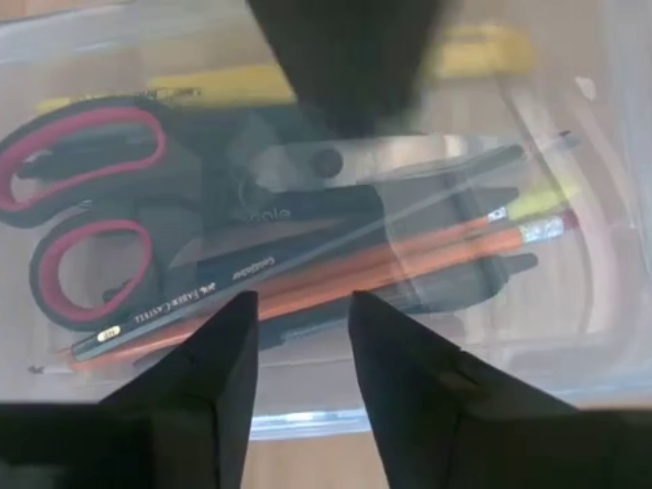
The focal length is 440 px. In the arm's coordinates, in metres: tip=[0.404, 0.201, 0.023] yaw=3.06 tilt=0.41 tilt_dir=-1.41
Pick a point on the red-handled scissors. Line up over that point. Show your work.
Red-handled scissors: pixel (86, 204)
Spot straight below the gripper: (312, 303)
Offset right in the picture ≈ -0.084 m
Offset up in the picture ≈ 0.036 m
Picture right, in the arm's axes = (cos(yaw), sin(yaw)) = (cos(3.06), sin(3.06)) = (-0.997, 0.082)
Picture up, in the arm's axes = (-sin(yaw), cos(yaw)) = (-0.082, -0.997)
Move = offset right * picture right + offset up * picture up = -0.084 * (-0.997, 0.082) + 0.036 * (-0.082, -0.997) = (0.081, -0.043) m
Target = tip + move = (0.404, 0.201) + (0.081, -0.043) = (0.485, 0.158) m
Distance to move = sqrt(0.081^2 + (-0.043)^2) = 0.092 m
Lined up already (within 0.02 m)? 0.092 >= 0.02, so no
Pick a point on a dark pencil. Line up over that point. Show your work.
Dark pencil: pixel (241, 277)
Spot straight below the gripper: (312, 303)
Offset right in the picture ≈ -0.025 m
Offset up in the picture ≈ 0.009 m
Picture right, in the arm's axes = (cos(yaw), sin(yaw)) = (cos(3.06), sin(3.06)) = (-0.997, 0.082)
Picture up, in the arm's axes = (-sin(yaw), cos(yaw)) = (-0.082, -0.997)
Move = offset right * picture right + offset up * picture up = -0.025 * (-0.997, 0.082) + 0.009 * (-0.082, -0.997) = (0.024, -0.011) m
Target = tip + move = (0.404, 0.201) + (0.024, -0.011) = (0.428, 0.190) m
Distance to move = sqrt(0.024^2 + (-0.011)^2) = 0.026 m
Lined up already (within 0.02 m)? 0.026 >= 0.02, so no
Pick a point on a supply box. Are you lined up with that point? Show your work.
Supply box: pixel (595, 326)
Spot straight below the gripper: (312, 303)
Offset right in the picture ≈ 0.093 m
Offset up in the picture ≈ -0.007 m
Picture right, in the arm's axes = (cos(yaw), sin(yaw)) = (cos(3.06), sin(3.06)) = (-0.997, 0.082)
Picture up, in the arm's axes = (-sin(yaw), cos(yaw)) = (-0.082, -0.997)
Move = offset right * picture right + offset up * picture up = 0.093 * (-0.997, 0.082) + (-0.007) * (-0.082, -0.997) = (-0.092, 0.015) m
Target = tip + move = (0.404, 0.201) + (-0.092, 0.015) = (0.312, 0.216) m
Distance to move = sqrt((-0.092)^2 + 0.015^2) = 0.093 m
Lined up (within 0.02 m)? 0.093 >= 0.02, so no
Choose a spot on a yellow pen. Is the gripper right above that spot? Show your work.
Yellow pen: pixel (228, 83)
Spot straight below the gripper: (312, 303)
Offset right in the picture ≈ -0.031 m
Offset up in the picture ≈ 0.081 m
Picture right, in the arm's axes = (cos(yaw), sin(yaw)) = (cos(3.06), sin(3.06)) = (-0.997, 0.082)
Picture up, in the arm's axes = (-sin(yaw), cos(yaw)) = (-0.082, -0.997)
Move = offset right * picture right + offset up * picture up = -0.031 * (-0.997, 0.082) + 0.081 * (-0.082, -0.997) = (0.024, -0.083) m
Target = tip + move = (0.404, 0.201) + (0.024, -0.083) = (0.428, 0.118) m
Distance to move = sqrt(0.024^2 + (-0.083)^2) = 0.086 m
Lined up (within 0.02 m)? 0.086 >= 0.02, so no
